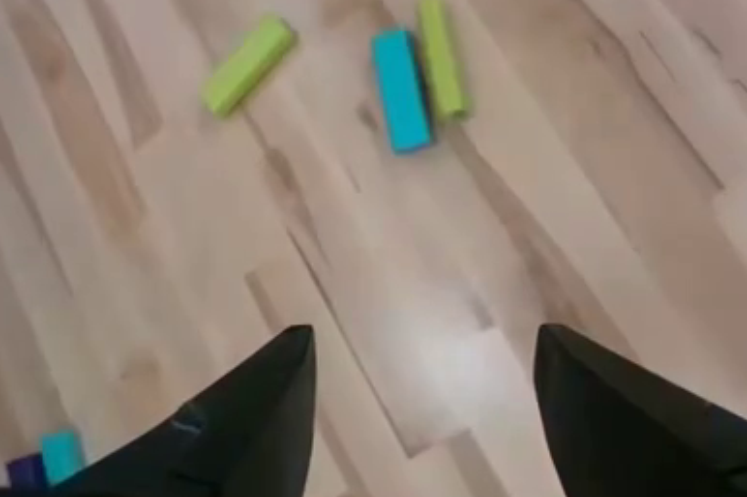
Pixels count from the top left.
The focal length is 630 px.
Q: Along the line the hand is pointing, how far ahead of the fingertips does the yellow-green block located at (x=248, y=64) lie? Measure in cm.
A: ~34.5 cm
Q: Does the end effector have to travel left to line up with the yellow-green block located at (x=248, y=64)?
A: yep
